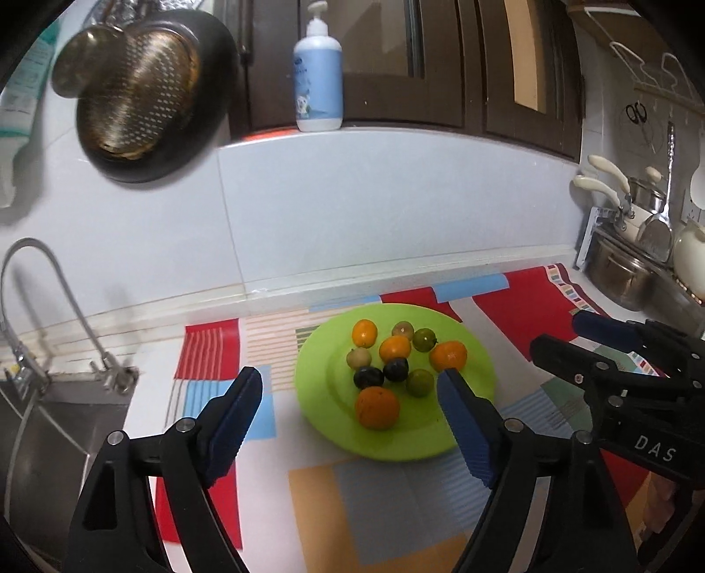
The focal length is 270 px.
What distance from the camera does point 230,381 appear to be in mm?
285

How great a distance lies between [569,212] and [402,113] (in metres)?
0.413

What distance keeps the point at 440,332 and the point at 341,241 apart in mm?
174

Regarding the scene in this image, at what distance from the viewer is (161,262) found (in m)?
0.300

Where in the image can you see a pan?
(145,101)

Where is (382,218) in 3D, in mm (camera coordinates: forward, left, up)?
(347, -43, 106)

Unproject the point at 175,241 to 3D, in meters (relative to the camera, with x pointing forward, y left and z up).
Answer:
(0.292, 0.224, 0.074)

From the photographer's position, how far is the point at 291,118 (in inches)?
11.78

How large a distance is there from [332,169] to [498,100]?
346 millimetres

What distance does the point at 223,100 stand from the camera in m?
0.207

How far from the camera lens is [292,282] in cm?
36.8

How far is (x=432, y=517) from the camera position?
0.158m

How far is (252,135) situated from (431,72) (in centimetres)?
28.5

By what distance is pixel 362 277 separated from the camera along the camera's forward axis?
0.385 meters

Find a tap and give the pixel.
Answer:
(77, 310)

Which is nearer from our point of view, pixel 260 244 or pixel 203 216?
pixel 203 216

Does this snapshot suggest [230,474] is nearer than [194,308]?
Yes

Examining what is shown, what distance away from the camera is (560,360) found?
9.9cm

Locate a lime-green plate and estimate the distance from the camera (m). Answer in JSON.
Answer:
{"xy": [320, 396], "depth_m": 0.254}

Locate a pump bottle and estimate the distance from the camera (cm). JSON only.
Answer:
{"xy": [319, 74], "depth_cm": 22.9}
